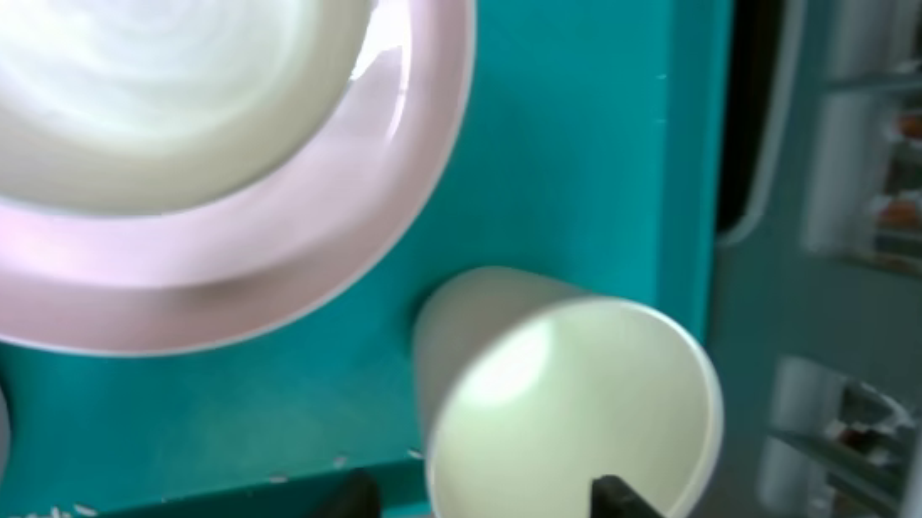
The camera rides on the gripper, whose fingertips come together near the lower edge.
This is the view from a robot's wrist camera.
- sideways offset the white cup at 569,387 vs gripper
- 3.0 cm right
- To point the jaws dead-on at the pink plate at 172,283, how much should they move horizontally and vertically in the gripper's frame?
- 9.6 cm left; 0.4 cm up
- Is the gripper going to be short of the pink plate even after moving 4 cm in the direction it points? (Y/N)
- Y
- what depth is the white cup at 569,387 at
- ~19.0 cm
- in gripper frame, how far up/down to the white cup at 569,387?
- 3.7 cm down
